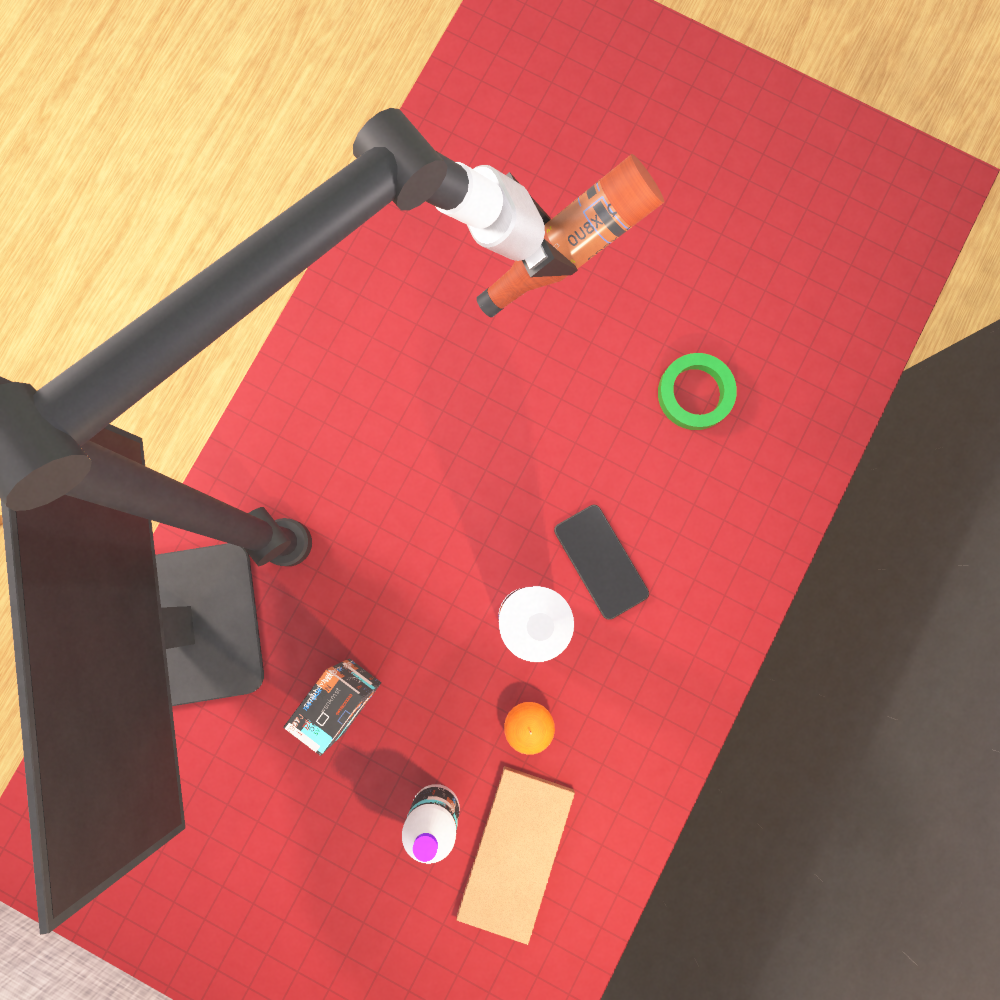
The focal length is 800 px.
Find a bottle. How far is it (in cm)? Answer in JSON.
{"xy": [431, 824], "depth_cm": 99.8}
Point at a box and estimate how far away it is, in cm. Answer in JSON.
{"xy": [515, 855], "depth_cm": 111.5}
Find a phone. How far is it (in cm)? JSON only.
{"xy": [601, 562], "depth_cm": 117.5}
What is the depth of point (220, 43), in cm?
218.4
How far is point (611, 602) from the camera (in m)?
1.17
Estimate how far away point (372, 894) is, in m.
1.13
